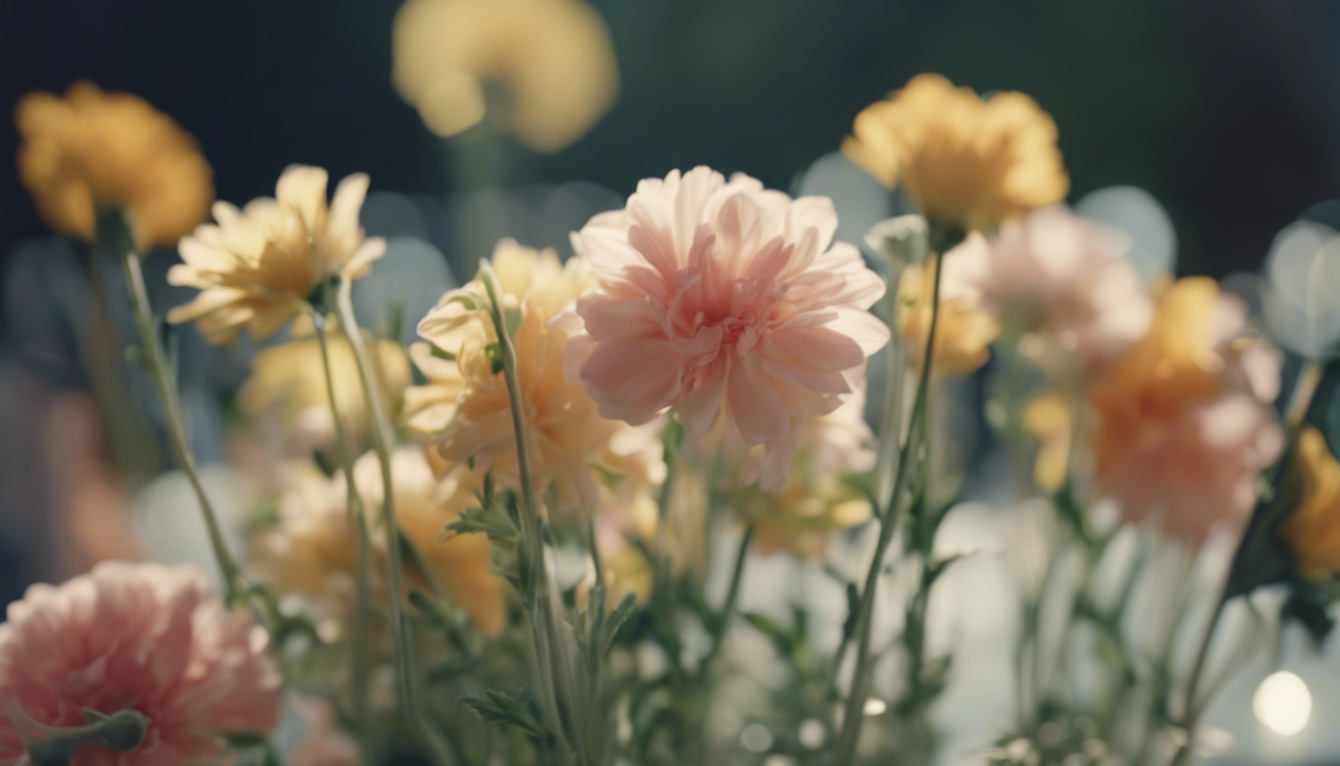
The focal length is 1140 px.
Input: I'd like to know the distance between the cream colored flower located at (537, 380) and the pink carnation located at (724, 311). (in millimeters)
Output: Close to 48 millimetres.
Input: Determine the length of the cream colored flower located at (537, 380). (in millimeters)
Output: I make the cream colored flower located at (537, 380) about 62 millimetres.
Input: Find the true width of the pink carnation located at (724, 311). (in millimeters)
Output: Looks like 65 millimetres.
